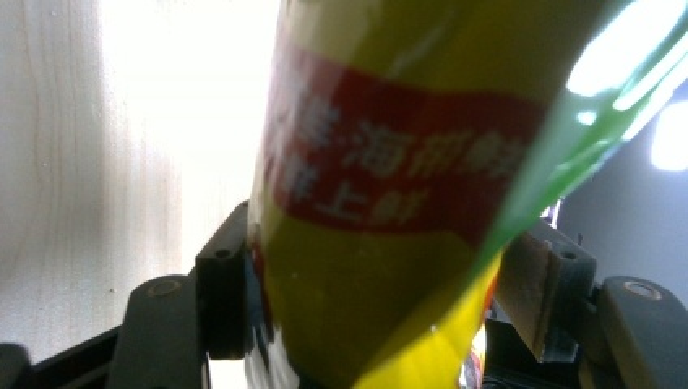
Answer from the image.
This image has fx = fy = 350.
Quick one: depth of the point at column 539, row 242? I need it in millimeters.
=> Looks like 80 millimeters.
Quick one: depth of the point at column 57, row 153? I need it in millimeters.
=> Looks like 126 millimeters.
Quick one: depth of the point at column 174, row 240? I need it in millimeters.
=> Looks like 185 millimeters.
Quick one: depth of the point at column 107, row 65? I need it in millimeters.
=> Looks like 138 millimeters.
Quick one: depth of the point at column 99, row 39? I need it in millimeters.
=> Looks like 133 millimeters.
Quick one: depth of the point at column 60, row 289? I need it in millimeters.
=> Looks like 135 millimeters.
